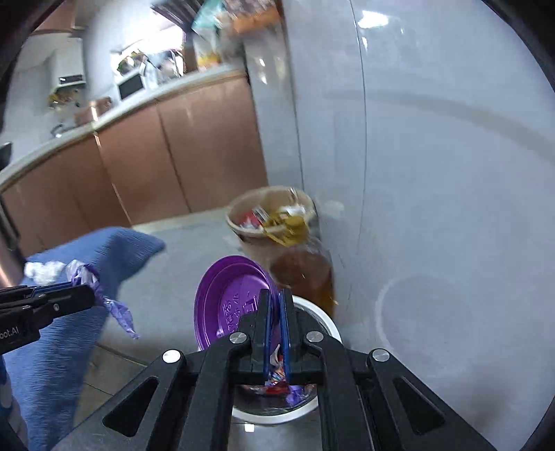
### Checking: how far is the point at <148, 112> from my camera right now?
76.0cm.

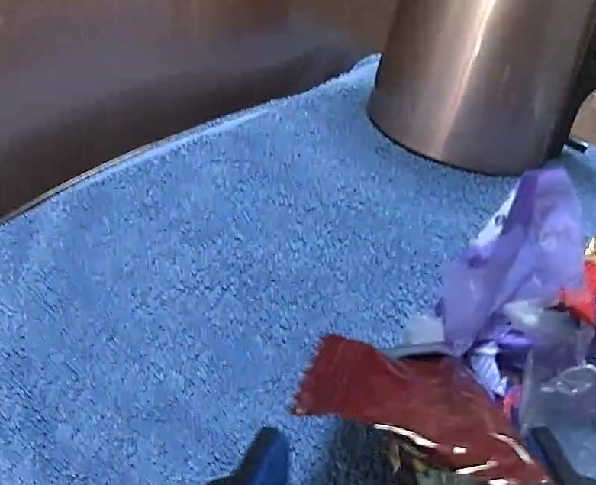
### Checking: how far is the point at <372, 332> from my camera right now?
19.2cm.

